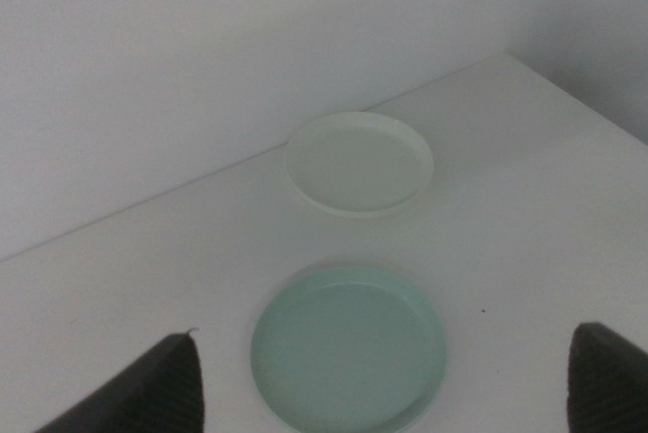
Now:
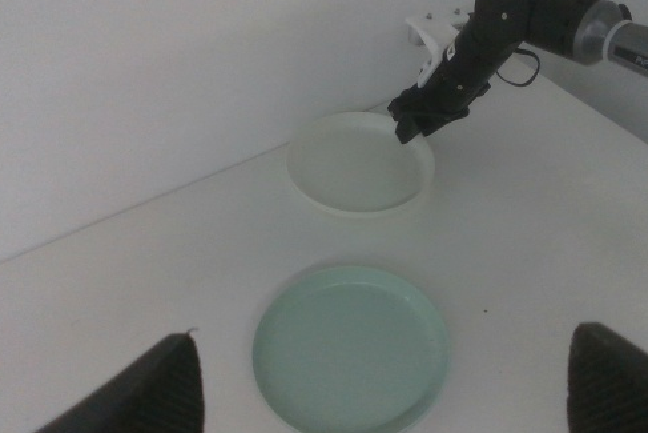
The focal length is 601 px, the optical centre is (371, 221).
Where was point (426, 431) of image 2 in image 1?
[424, 430]
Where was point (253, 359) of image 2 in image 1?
[251, 358]
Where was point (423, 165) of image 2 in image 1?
[422, 165]
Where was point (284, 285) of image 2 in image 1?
[282, 285]
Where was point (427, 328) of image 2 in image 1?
[426, 328]
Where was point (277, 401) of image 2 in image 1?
[275, 401]
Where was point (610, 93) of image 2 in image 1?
[609, 93]
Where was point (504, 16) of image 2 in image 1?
moved
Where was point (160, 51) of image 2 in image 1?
[159, 51]
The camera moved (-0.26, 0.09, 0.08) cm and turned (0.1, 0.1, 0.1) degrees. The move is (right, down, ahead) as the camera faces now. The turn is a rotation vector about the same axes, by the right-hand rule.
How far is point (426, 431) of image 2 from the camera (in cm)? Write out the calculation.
Match in image 1: (424, 430)
Lens distortion: small
With the camera's turn undone = (424, 430) rotated by (-0.1, -0.1, -0.1) degrees = (423, 431)
Parallax in x = 423 - 426 = -3 px, too small to triangulate
Depth by eye ~ 53.2 cm
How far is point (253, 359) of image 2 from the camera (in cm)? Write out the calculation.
Match in image 1: (251, 358)
Lens distortion: small
With the camera's turn undone = (251, 358) rotated by (-0.1, -0.1, -0.1) degrees = (250, 359)
Parallax in x = 250 - 253 = -3 px, too small to triangulate
Depth by eye ~ 55.5 cm
